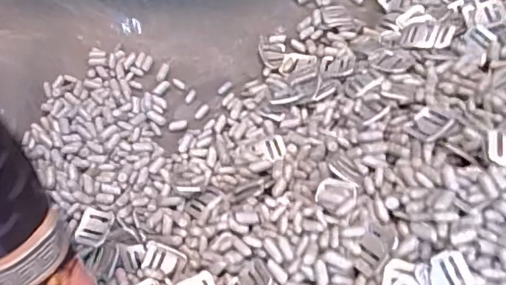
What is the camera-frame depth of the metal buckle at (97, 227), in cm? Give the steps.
Edges: (101, 210), (86, 245)
Physical size across the view ≈ 3.4 cm
Size in the image = √((101 - 86)² + (245 - 210)²) = 38 px
Focal length ≈ 520 px
Depth = focal length · physical size / size in the image = 520 · 3.4 / 38 = 46.5 cm
